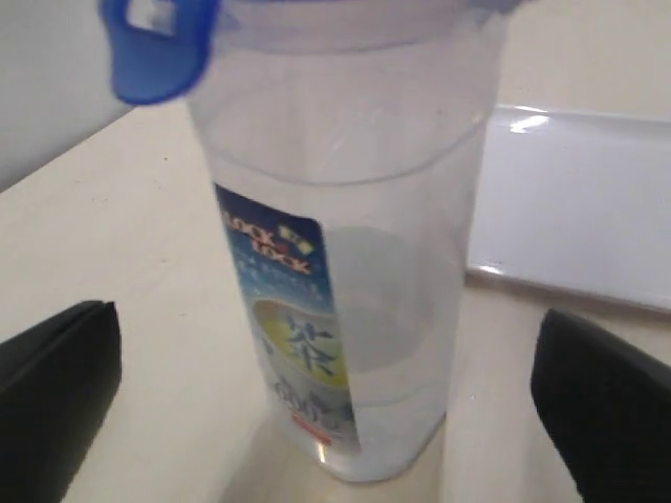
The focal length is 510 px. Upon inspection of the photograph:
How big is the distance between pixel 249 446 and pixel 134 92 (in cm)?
15.2

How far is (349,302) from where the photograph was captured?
12.8cm

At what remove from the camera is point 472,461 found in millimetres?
189

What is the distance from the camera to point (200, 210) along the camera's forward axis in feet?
1.12

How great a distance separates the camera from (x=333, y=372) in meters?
0.14

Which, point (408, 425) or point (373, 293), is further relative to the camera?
point (408, 425)

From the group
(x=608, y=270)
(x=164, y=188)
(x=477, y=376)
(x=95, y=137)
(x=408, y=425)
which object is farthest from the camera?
(x=95, y=137)

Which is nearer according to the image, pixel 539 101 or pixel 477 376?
pixel 477 376

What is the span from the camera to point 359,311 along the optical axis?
5.12 inches

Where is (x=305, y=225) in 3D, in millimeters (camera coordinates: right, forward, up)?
(-6, 114, 1)

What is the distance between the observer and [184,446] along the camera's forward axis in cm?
20.3

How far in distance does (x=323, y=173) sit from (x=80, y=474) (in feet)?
0.55

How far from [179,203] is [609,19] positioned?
51.4cm

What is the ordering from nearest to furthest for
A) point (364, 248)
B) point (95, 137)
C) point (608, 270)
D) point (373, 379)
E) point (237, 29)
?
point (237, 29) → point (364, 248) → point (373, 379) → point (608, 270) → point (95, 137)

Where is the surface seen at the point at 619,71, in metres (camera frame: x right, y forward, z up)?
(0.252, 0.459, 0.138)

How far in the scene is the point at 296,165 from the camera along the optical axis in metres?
0.11

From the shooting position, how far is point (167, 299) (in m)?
0.27

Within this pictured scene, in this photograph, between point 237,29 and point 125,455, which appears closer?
point 237,29

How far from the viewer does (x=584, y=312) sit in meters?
0.24

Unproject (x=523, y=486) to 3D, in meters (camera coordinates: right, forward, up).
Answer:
(0.066, 0.181, -0.090)

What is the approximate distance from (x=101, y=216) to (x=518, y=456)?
285mm

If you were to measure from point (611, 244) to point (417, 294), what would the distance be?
0.608ft

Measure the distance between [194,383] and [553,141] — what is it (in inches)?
11.30
